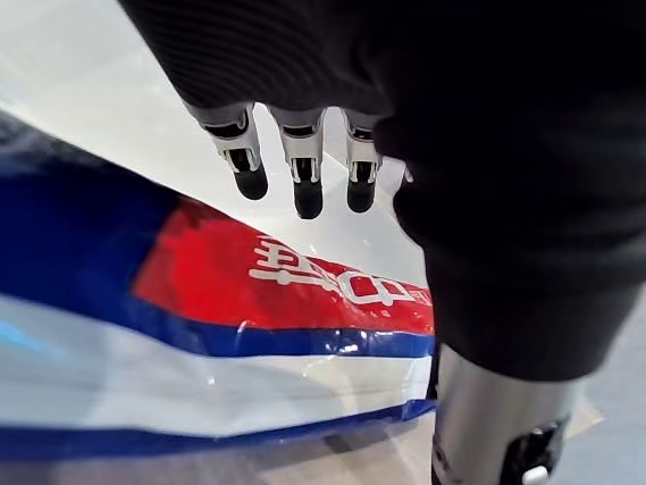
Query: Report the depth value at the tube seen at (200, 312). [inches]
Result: Approximately 3.6 inches.
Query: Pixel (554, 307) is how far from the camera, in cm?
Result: 4.9 centimeters or so.
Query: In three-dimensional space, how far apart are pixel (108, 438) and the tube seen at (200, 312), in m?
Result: About 0.034 meters, straight-line.
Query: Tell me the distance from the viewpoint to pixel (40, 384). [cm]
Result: Around 11.2 centimeters.
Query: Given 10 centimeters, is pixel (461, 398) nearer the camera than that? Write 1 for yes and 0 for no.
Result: 1
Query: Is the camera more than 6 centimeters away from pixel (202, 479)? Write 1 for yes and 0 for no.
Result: 1
